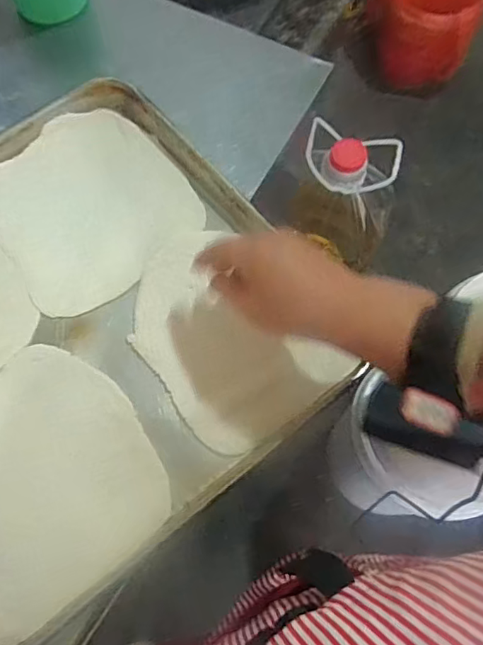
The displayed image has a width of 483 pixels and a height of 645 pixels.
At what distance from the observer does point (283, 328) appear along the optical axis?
0.38 metres

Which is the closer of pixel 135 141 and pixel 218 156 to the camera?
pixel 135 141

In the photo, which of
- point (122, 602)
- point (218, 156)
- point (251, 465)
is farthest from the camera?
point (122, 602)

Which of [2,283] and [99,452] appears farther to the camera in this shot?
[2,283]

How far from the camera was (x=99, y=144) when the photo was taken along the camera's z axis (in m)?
0.55

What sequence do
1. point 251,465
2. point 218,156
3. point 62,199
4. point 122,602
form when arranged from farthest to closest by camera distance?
point 122,602, point 218,156, point 62,199, point 251,465

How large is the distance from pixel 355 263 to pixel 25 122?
787 millimetres

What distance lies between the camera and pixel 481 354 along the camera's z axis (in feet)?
1.04

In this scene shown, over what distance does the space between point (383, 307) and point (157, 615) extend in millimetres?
1134

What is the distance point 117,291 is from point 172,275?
53 mm

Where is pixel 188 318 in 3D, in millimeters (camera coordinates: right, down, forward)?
(-49, -3, 484)

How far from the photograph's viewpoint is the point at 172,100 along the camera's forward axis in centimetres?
69.6

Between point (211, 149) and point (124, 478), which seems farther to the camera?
point (211, 149)

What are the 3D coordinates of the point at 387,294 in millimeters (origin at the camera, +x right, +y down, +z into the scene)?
(91, -16, 351)

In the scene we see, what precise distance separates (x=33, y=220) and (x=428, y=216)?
4.509 feet

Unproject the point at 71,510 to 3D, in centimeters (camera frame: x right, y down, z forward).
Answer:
(-14.1, 15.6, 41.9)

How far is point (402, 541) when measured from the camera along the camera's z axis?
1140 millimetres

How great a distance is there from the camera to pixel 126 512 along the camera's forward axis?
1.370ft

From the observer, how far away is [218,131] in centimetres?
67.6

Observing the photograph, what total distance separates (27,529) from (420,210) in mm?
1512

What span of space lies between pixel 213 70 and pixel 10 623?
2.169ft

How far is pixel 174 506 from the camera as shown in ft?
1.37

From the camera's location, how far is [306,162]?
40.96 inches
